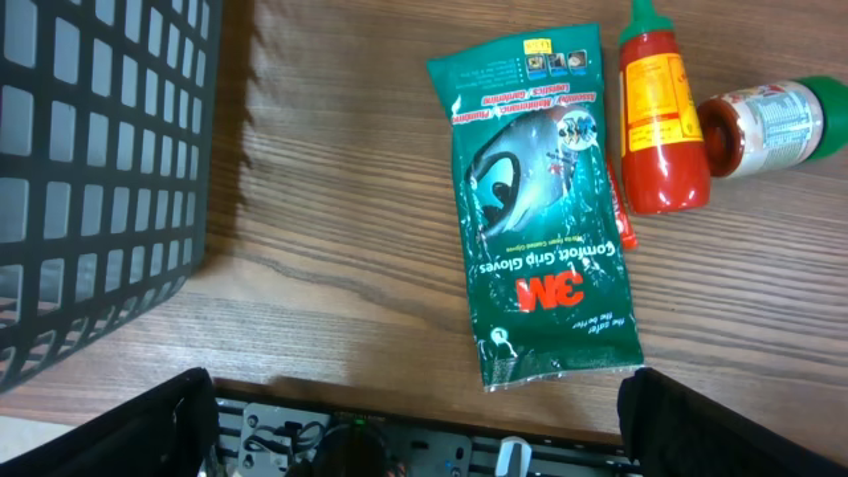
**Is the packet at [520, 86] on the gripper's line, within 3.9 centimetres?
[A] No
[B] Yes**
[A] No

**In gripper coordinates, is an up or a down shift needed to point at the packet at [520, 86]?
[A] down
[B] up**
[B] up

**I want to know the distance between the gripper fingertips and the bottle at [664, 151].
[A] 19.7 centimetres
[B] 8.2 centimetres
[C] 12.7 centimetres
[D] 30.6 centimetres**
[D] 30.6 centimetres

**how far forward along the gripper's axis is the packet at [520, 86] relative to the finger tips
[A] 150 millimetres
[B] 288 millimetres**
[B] 288 millimetres

